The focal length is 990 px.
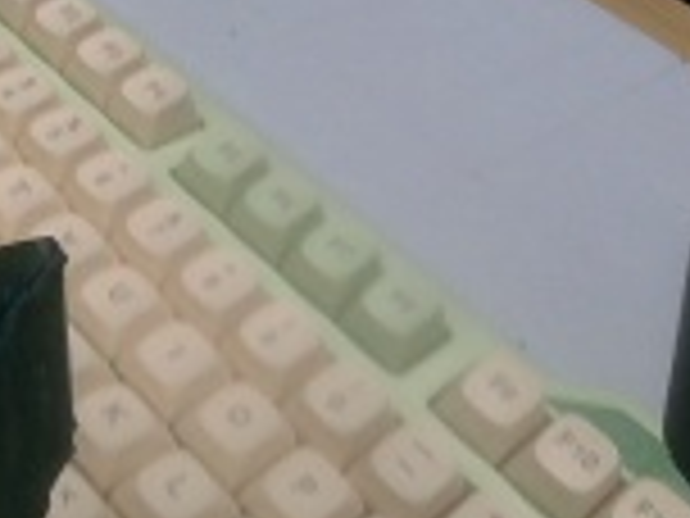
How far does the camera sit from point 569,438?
0.643 ft

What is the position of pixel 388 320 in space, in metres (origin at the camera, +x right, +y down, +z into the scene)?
(0.009, 0.013, 0.210)

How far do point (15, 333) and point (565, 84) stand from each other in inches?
12.86

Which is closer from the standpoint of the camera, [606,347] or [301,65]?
[606,347]

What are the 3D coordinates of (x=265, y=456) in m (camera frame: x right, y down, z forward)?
(-0.015, 0.037, 0.186)

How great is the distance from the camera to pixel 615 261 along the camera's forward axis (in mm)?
309

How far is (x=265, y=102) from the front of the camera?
1.063ft

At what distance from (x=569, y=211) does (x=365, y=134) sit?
0.070 m

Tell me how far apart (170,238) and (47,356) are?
4.87 inches

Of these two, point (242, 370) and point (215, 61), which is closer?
point (242, 370)

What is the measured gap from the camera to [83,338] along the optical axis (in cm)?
19.7

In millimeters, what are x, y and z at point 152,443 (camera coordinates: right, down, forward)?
(-36, 34, 181)

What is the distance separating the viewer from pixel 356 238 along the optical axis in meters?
0.223

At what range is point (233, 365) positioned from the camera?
200 mm

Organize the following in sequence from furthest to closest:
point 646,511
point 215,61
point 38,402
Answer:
point 215,61 > point 646,511 > point 38,402

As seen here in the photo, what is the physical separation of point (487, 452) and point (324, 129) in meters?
0.151

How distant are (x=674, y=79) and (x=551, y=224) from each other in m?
0.128

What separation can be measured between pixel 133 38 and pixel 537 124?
155 millimetres

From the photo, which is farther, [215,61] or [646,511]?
[215,61]

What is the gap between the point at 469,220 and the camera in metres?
0.306

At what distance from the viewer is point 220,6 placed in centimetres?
36.1

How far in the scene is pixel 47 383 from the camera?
0.092 metres

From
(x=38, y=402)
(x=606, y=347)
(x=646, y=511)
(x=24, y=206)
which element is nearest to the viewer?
(x=38, y=402)
